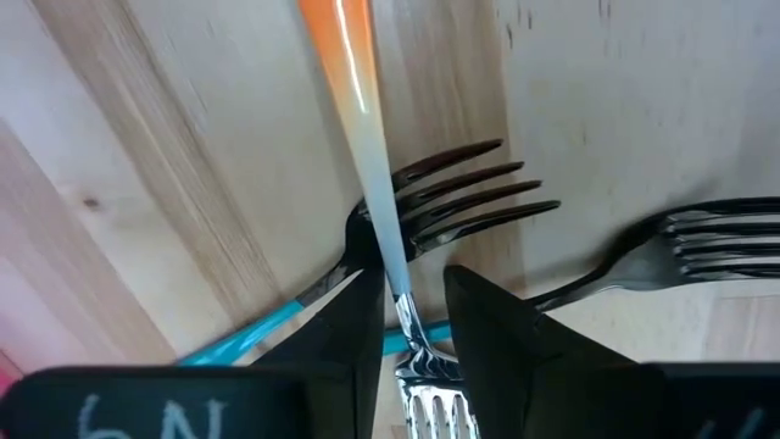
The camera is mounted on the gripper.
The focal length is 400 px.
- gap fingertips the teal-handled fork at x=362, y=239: 0.023m.
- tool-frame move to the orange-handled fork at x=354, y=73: Left by 0.017m, up by 0.055m, back by 0.012m.
